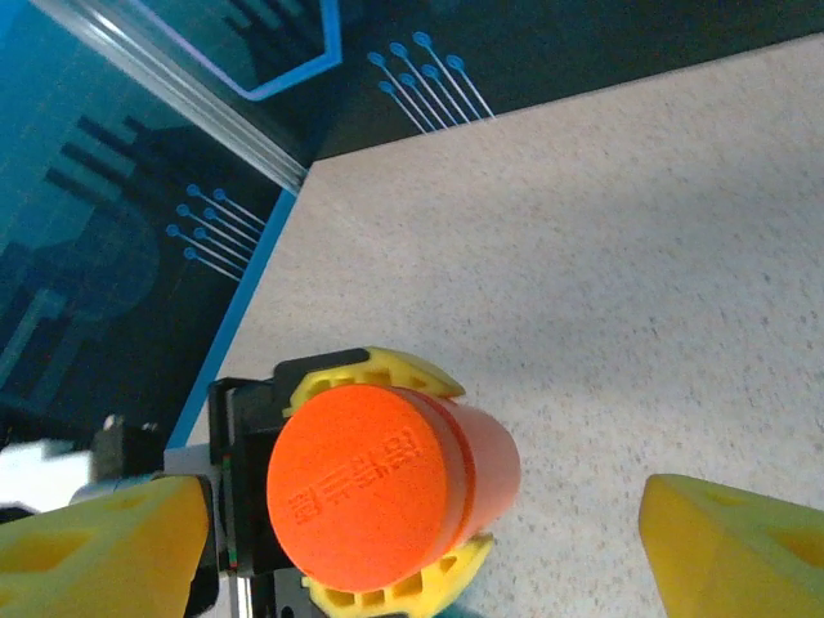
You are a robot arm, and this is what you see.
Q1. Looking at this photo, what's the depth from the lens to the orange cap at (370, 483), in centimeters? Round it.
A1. about 12 centimeters

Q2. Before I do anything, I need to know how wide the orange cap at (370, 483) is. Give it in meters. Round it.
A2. about 0.05 meters

